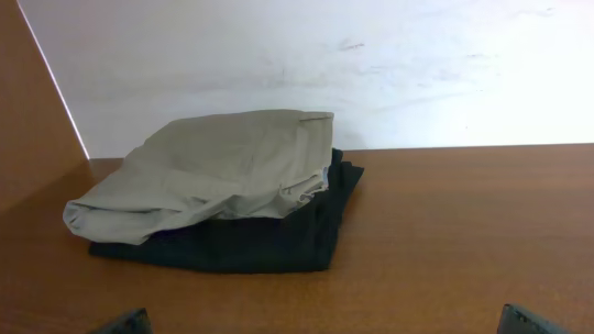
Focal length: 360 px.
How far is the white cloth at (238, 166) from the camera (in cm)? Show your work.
Actual span ~ 29.0 cm
Opposite edges: (83, 196), (330, 149)
Apparent span = sqrt((330 - 83)**2 + (196 - 149)**2) = 251 px
Depth = focal length * actual span / apparent span = 360 * 29.0 / 251 = 41.6 cm
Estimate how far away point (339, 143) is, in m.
0.626
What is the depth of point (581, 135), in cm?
57.7
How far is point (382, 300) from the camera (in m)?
0.325
